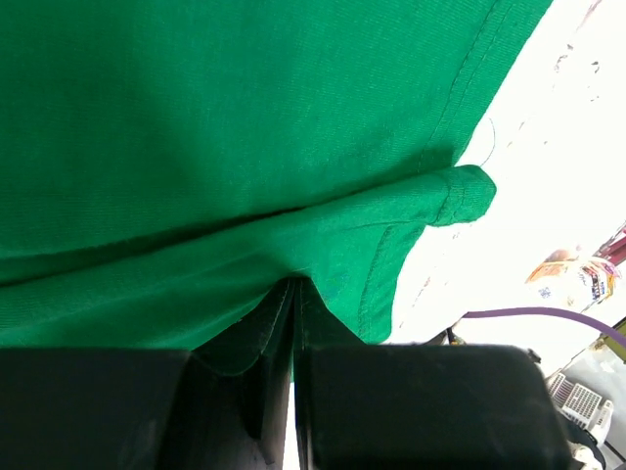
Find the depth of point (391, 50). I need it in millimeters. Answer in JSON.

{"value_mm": 94}

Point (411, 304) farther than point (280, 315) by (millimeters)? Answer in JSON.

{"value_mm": 154}

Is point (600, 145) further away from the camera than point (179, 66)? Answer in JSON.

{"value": true}

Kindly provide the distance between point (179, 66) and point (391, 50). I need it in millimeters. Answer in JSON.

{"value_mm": 53}

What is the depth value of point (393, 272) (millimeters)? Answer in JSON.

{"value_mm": 177}

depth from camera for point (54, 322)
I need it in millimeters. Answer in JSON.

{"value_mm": 93}

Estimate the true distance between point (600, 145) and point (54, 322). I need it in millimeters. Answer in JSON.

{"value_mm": 309}

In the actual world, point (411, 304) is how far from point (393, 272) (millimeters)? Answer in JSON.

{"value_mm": 88}

